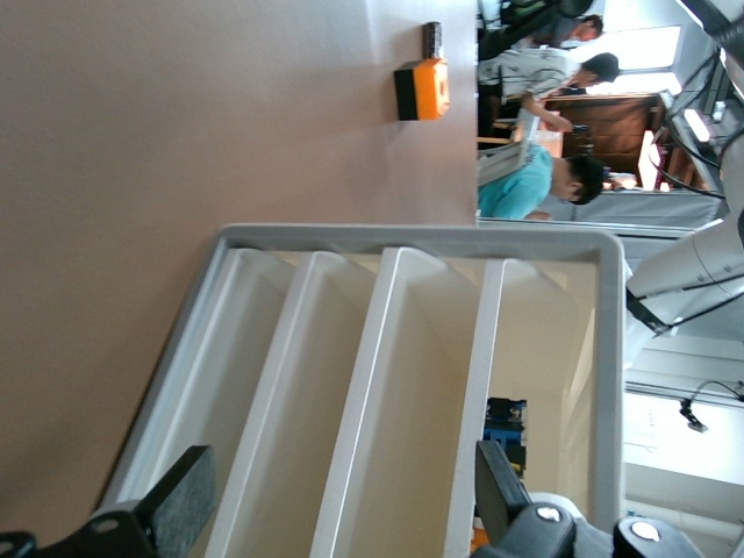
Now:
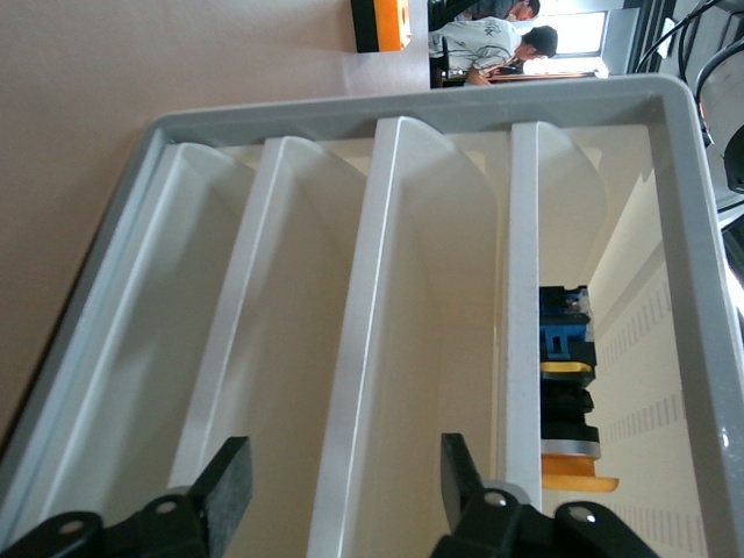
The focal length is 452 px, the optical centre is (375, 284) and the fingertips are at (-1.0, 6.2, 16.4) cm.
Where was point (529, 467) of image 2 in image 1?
[461, 539]
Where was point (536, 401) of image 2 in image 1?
[472, 490]
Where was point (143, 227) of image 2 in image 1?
[209, 315]
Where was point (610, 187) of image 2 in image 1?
[579, 299]
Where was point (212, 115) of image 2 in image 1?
[263, 229]
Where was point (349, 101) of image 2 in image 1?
[365, 229]
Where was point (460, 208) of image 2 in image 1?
[455, 306]
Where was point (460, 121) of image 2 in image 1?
[448, 251]
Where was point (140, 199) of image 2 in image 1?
[207, 293]
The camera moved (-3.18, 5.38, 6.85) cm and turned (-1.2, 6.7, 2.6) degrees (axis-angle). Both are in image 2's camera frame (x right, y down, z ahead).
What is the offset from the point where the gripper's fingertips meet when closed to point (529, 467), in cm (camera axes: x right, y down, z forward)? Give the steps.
Match in image 1: (461, 539)
Lens distortion: small
Without the rotation = (461, 539) rotated by (1.2, -6.7, -2.6) degrees = (417, 520)
Disparity in x = 417 - 529 = -112 px
Pixels from centre = 417 - 375 = 42 px
Depth = (focal length × move right - pixels from centre × move ahead) / disparity = (452 × (-3.18) - 42 × 6.85) / (-112) = (-1437.36 - 287.7) / (-112) = -1725.06 / (-112) = 15.4 cm
Right of the camera = (x - centre x) × depth / focal length = (529 - 375) × 15.4 / 452 = 5.2 cm
Down from the camera = (y - centre y) × depth / focal length = (467 - 284) × 15.4 / 452 = 6.2 cm
Offset = (right, down, depth) - fingertips = (5.2, 6.2, 15.4) - (-1.0, 6.2, 16.4) = (6.2, 0.0, -1.0) cm
If I closed now, would that point be between the fingertips? no
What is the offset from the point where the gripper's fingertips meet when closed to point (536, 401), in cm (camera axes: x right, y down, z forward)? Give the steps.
Match in image 1: (472, 490)
Lens distortion: small
Without the rotation = (472, 490) rotated by (1.2, -6.7, -2.6) degrees = (426, 472)
Disparity in x = 426 - 536 = -110 px
Pixels from centre = 426 - 375 = 51 px
Depth = (focal length × move right - pixels from centre × move ahead) / disparity = (452 × (-3.18) - 51 × 6.85) / (-110) = (-1437.36 - 349.35) / (-110) = -1786.71 / (-110) = 16.2 cm
Right of the camera = (x - centre x) × depth / focal length = (536 - 375) × 16.2 / 452 = 5.8 cm
Down from the camera = (y - centre y) × depth / focal length = (401 - 284) × 16.2 / 452 = 4.2 cm
Offset = (right, down, depth) - fingertips = (5.8, 4.2, 16.2) - (-1.0, 6.2, 16.4) = (6.8, -2.0, -0.2) cm
If I closed now, would that point be between the fingertips? no
